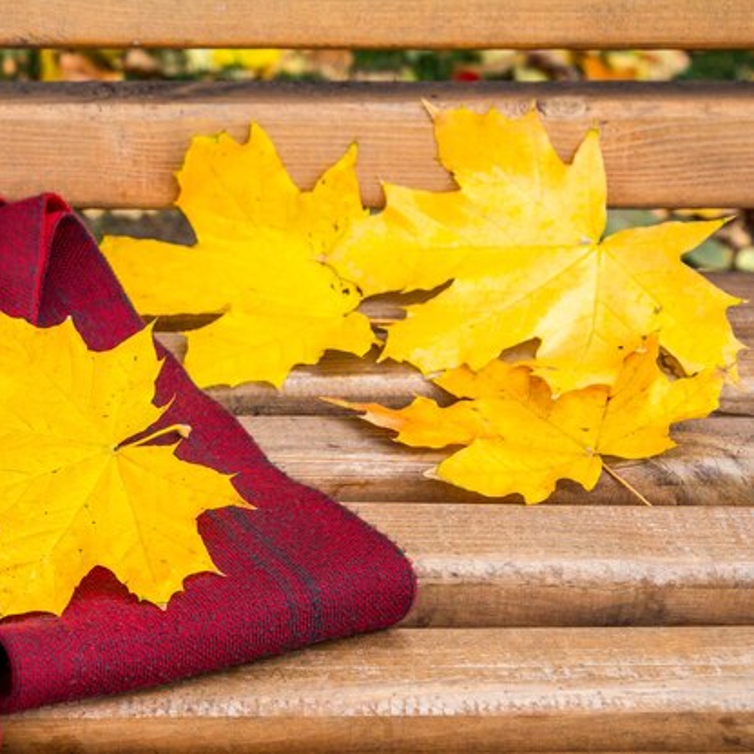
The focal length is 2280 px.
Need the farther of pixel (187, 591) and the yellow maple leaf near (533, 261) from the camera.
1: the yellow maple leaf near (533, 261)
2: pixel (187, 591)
1
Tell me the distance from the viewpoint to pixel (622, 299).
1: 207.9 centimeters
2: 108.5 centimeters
2
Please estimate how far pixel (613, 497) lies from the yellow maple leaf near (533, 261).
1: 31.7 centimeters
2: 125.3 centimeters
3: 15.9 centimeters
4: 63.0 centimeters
3
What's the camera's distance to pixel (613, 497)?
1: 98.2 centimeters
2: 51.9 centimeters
1
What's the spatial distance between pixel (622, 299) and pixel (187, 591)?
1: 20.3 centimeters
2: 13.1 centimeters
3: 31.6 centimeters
3
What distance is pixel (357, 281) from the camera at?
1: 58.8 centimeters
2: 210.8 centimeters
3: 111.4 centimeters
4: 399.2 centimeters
3
